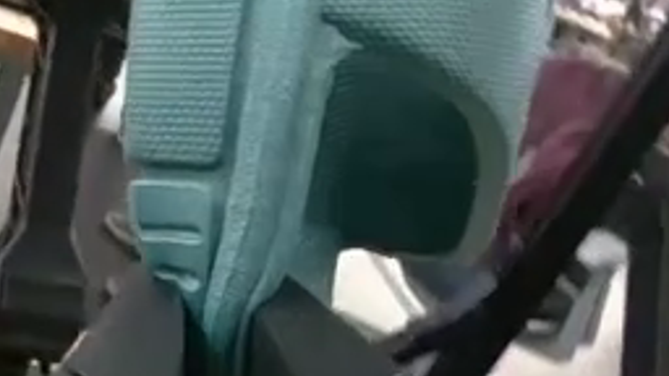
the spot at pixel <233, 3> depth (from camera) (inches):
3.8
distance from the spot at pixel <233, 3> to the spot at pixel <293, 165> (inches):
0.8
sensor-to-spot at pixel <108, 131> distance (inches):
23.3
